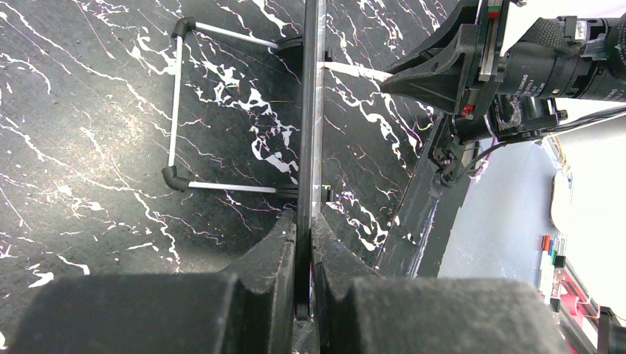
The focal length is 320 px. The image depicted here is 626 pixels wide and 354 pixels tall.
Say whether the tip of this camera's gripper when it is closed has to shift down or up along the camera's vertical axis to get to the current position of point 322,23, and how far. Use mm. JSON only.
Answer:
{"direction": "up", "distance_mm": 85}

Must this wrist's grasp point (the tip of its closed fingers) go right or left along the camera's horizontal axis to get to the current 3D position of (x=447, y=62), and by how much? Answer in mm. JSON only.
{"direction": "right", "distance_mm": 110}

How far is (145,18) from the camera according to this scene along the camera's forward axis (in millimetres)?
274

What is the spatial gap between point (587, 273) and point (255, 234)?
959mm

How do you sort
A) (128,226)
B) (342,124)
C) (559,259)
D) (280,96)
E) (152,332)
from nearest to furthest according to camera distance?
(152,332) < (128,226) < (280,96) < (342,124) < (559,259)

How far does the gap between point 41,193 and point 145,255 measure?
3.26 inches

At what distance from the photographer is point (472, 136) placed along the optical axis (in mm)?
519

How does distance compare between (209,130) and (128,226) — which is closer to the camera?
(128,226)

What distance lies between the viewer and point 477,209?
1.857 ft

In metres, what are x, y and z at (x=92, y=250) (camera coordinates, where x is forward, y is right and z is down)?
(0.233, -0.158, 0.052)

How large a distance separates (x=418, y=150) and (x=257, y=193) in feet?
0.918

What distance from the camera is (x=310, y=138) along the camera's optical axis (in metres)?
0.124

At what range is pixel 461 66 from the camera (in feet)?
0.794

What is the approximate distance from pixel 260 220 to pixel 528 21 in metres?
0.258

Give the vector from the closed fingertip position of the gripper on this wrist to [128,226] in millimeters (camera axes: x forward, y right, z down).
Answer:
(99, -137, 19)

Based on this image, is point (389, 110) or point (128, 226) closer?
point (128, 226)

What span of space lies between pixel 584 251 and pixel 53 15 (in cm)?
115.0

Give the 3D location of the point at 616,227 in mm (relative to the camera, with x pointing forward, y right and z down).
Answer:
(853, 836, 128)

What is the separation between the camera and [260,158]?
323 mm

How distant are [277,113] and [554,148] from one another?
850 millimetres

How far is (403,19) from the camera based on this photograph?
0.497 metres

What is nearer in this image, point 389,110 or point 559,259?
point 389,110

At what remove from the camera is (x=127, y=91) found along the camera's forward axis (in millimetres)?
259

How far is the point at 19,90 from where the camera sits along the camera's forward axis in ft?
0.719

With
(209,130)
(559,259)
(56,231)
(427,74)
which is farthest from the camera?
(559,259)

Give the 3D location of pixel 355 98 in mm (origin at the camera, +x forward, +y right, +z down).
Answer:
(413, 62, -106)

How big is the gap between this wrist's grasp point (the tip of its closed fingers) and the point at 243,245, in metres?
0.169
